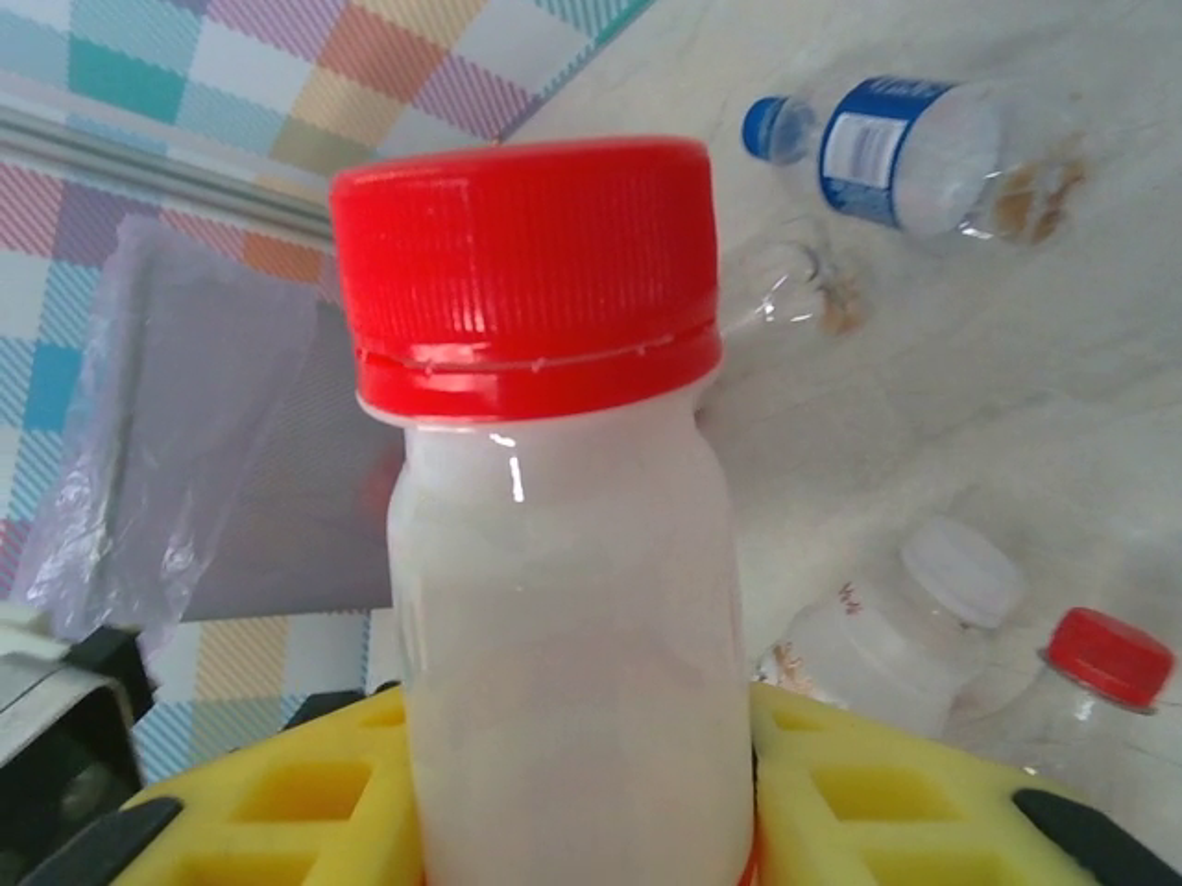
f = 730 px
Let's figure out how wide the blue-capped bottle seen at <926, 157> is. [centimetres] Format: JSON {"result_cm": 5.7}
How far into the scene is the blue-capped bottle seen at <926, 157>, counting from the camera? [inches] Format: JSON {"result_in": 10.4}
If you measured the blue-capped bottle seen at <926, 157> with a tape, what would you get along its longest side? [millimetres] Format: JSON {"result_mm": 143}
